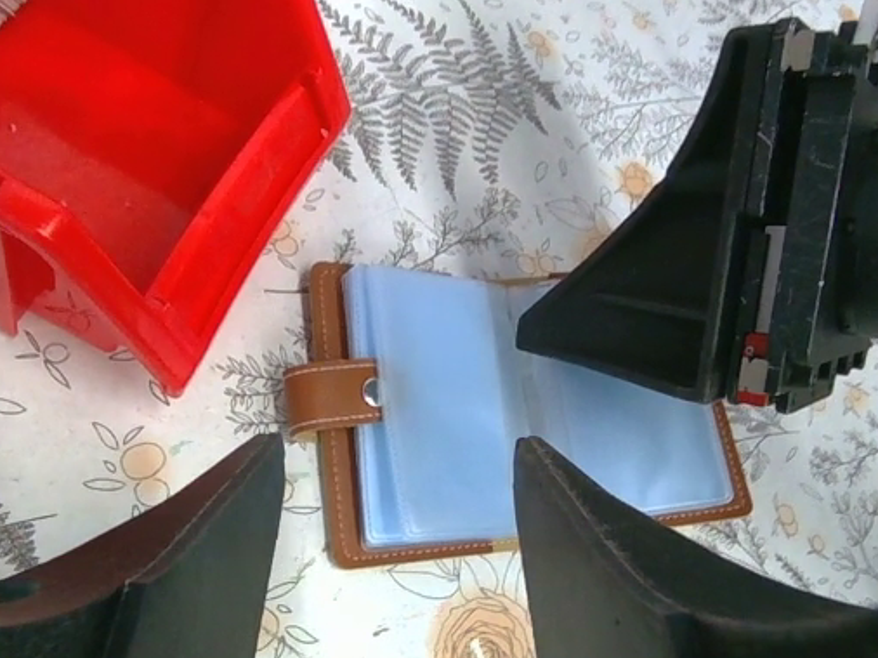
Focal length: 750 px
To place the brown card holder at pixel (328, 384) at the red plastic bin at pixel (98, 160), which direction across the image would it travel, left or right?

Left

If the camera-carrying gripper advances 5 cm, do the fingertips travel past the point even with the brown card holder at pixel (328, 384)? Write 1 for yes and 0 for no.

0

Would the fingertips stop short of being level with the red plastic bin at pixel (98, 160) if the gripper moved 5 cm the way it points? Write 1 for yes and 0 for no.

1

To place the red plastic bin at pixel (98, 160) at the brown card holder at pixel (328, 384), would a person move it down or up in the picture?

Down

